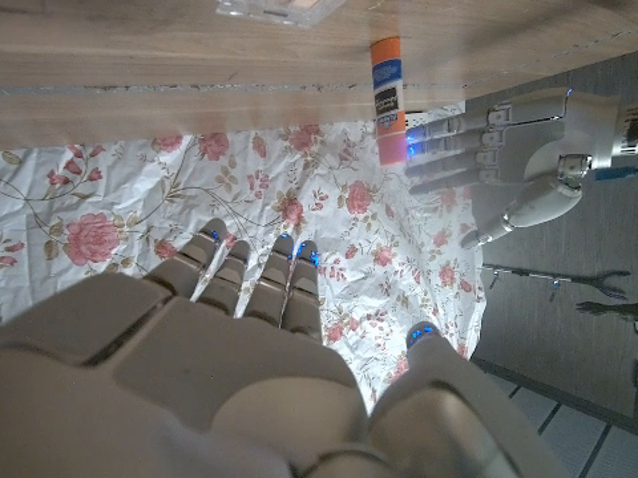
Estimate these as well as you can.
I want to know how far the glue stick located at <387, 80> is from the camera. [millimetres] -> 295 millimetres
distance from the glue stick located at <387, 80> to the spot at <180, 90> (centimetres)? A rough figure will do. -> 21 centimetres
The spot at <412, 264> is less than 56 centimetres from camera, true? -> no
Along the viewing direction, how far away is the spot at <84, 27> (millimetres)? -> 163 millimetres
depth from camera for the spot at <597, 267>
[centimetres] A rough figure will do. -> 162 centimetres
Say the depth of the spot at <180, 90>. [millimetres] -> 300 millimetres
